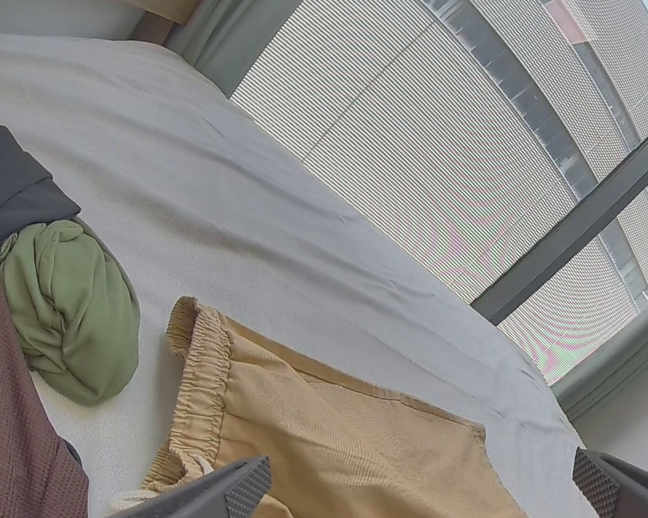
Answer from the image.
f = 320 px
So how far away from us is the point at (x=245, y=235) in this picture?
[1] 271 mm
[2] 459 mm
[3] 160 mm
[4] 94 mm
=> [2]
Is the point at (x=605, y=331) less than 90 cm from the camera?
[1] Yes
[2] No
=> [2]
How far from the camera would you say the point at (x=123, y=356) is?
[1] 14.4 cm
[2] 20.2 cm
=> [2]
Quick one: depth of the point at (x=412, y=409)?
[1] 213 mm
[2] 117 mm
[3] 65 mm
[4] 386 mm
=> [4]
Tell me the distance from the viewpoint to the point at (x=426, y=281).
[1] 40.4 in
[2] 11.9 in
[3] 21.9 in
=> [1]
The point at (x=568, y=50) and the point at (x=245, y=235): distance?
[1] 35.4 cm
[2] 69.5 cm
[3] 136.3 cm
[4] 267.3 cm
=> [3]
